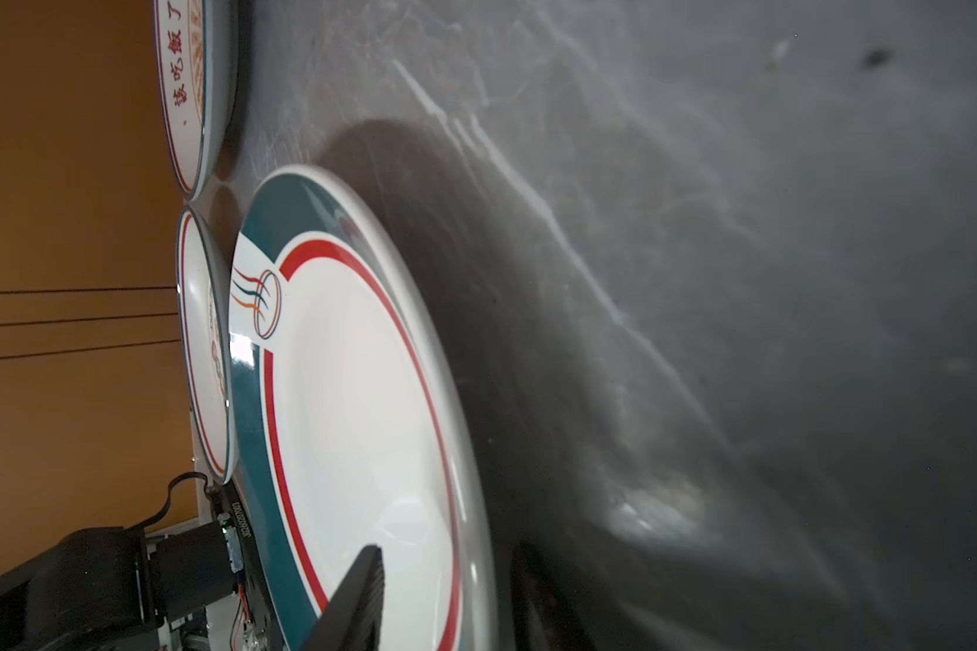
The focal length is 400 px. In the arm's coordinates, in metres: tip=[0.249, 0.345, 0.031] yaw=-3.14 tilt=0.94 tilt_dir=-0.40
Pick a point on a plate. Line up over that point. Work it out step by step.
Plate: at (352, 430)
Where the gripper would land: (491, 537)
Error right in the picture: about -0.069 m
Error up in the picture: about 0.009 m
Picture right, in the arm's axes = (cos(yaw), sin(yaw)) = (cos(-3.14), sin(-3.14)) = (-1.000, -0.002)
Picture up, in the arm's axes = (-sin(yaw), cos(yaw)) = (0.002, -1.000)
Move = error right * picture right + error up * picture up = -0.069 * (-1.000, -0.002) + 0.009 * (0.002, -1.000) = (0.069, -0.009) m
Target = tip + move = (0.249, 0.345) + (0.069, -0.009) = (0.318, 0.336) m
Distance to move = sqrt(0.069^2 + (-0.009)^2) = 0.070 m
Lined up before moving (within 0.02 m)? 0.070 >= 0.02, so no
